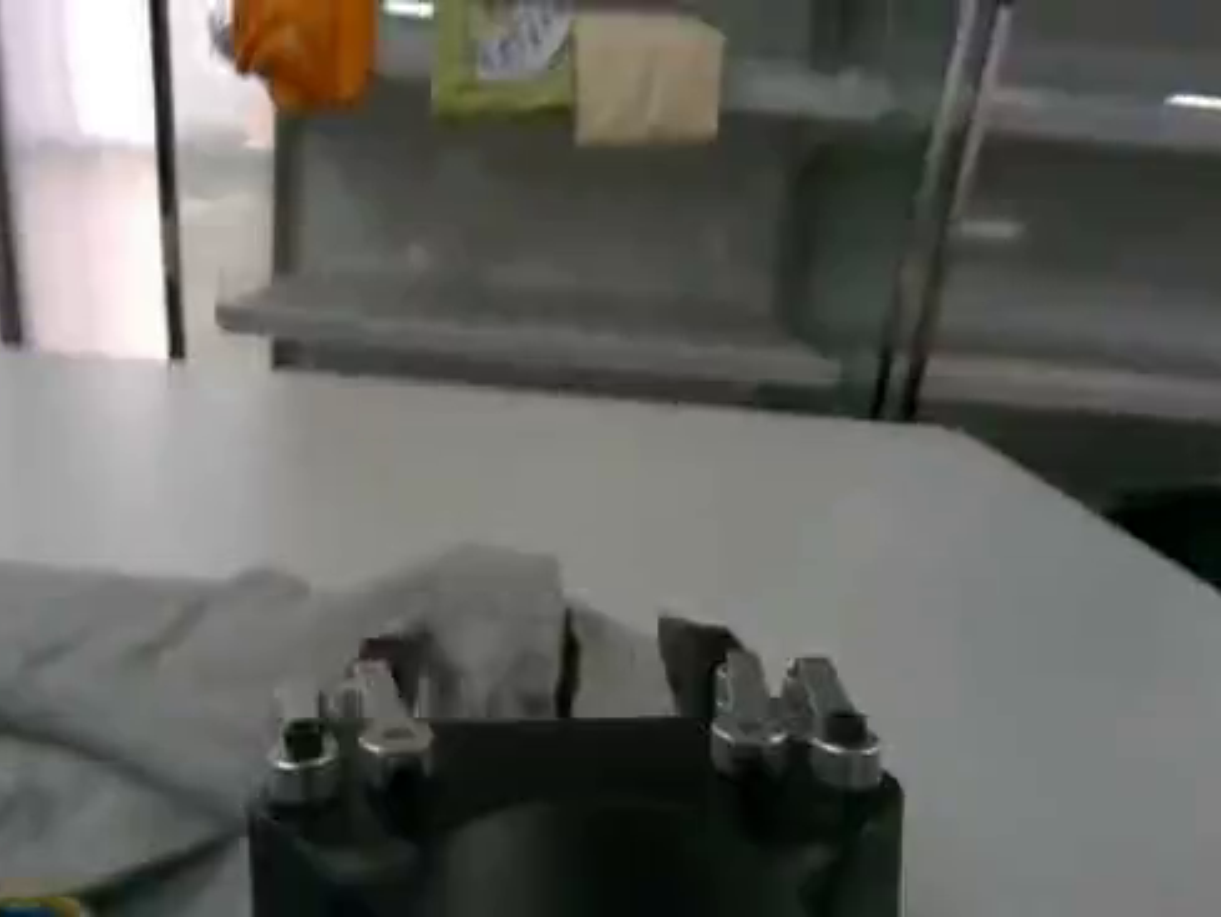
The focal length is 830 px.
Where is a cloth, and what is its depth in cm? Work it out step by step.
Location: (649, 56)
Edge pixels: (576, 78), (721, 78)
Span in pixels = 721 - 576 = 145 px
Physical span ≈ 18.8 cm
Depth = focal length · physical span / span in pixels = 830 · 18.8 / 145 = 107.6 cm
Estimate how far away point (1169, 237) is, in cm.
145.7
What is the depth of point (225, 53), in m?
1.102
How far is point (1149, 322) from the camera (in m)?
1.508
